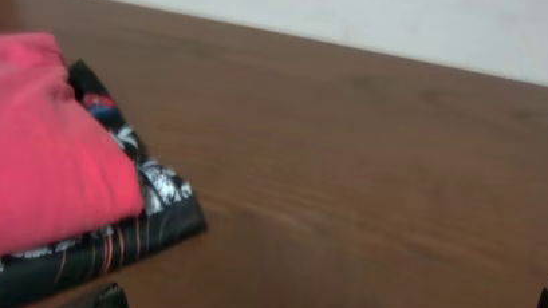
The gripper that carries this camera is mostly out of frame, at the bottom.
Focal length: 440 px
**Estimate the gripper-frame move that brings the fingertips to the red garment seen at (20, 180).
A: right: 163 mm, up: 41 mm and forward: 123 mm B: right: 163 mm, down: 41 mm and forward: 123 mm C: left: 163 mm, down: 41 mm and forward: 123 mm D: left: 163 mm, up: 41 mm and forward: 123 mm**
C

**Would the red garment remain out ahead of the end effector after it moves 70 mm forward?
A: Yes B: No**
A

